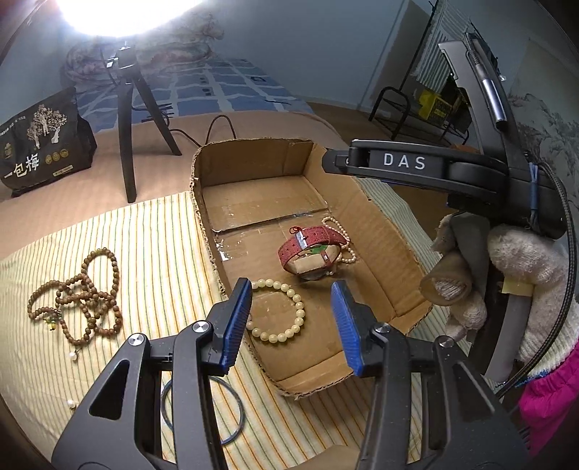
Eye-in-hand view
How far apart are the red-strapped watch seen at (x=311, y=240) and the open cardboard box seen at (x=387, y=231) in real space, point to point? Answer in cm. 9.7
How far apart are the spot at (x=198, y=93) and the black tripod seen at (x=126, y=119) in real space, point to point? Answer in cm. 45.2
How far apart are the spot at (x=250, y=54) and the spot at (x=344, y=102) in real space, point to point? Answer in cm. 96.7
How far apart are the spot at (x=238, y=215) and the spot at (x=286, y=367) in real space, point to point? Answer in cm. 17.0
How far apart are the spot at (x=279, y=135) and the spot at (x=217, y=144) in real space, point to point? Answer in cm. 21.1
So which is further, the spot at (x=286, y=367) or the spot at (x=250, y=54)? spot at (x=250, y=54)
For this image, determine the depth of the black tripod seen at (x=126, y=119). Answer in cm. 19.5
